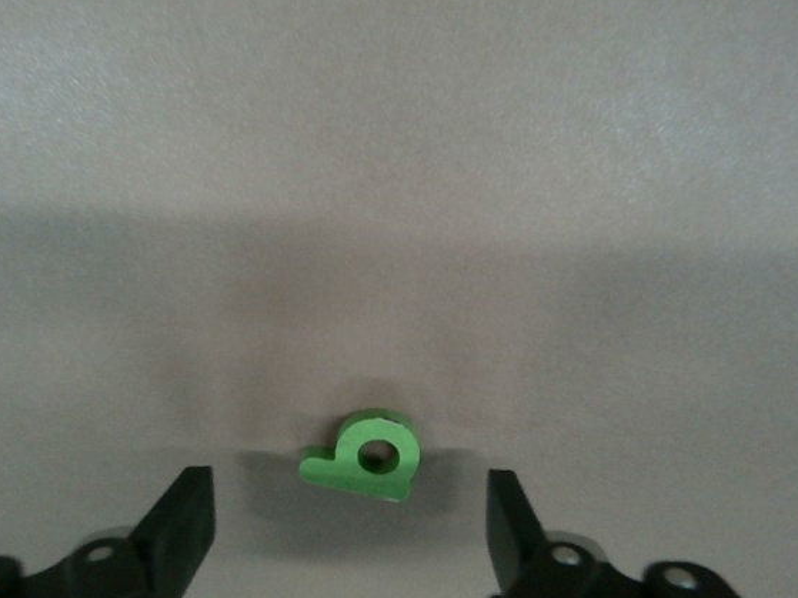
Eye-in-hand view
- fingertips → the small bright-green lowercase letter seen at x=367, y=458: 1.7 cm.
